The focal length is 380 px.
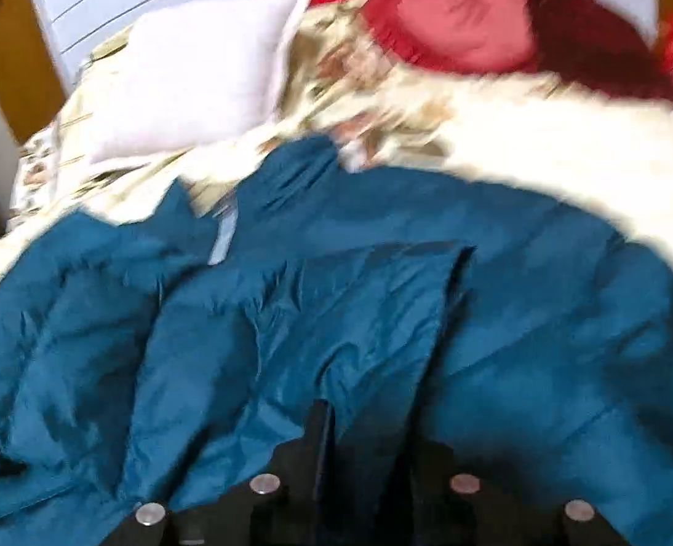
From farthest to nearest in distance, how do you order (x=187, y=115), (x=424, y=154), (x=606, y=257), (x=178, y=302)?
(x=187, y=115) → (x=424, y=154) → (x=178, y=302) → (x=606, y=257)

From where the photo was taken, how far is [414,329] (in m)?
0.15

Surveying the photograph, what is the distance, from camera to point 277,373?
167 millimetres

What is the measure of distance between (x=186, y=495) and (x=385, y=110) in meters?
0.50

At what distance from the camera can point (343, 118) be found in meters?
0.50

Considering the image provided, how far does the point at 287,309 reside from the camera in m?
0.19

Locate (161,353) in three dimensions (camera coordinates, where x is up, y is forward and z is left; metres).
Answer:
(-0.042, 0.190, 0.098)

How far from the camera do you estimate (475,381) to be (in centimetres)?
15.5

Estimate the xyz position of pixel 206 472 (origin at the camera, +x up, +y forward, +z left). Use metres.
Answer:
(-0.087, 0.144, 0.060)

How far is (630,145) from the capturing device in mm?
335

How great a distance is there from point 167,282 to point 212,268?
34 millimetres

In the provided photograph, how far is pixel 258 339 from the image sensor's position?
19.1cm

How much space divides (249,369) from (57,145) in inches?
34.70

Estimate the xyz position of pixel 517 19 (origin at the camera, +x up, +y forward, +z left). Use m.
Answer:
(0.594, 0.641, -0.391)

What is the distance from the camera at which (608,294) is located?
15.5 cm

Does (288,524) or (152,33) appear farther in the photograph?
(152,33)

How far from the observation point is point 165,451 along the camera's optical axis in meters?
0.15

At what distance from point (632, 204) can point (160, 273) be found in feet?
1.26

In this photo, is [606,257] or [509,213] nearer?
[606,257]

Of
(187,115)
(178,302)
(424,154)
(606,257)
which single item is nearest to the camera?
(606,257)

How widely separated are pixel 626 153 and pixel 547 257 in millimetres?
278

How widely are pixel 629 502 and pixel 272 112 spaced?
0.66 metres

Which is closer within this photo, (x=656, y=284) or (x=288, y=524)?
(x=288, y=524)
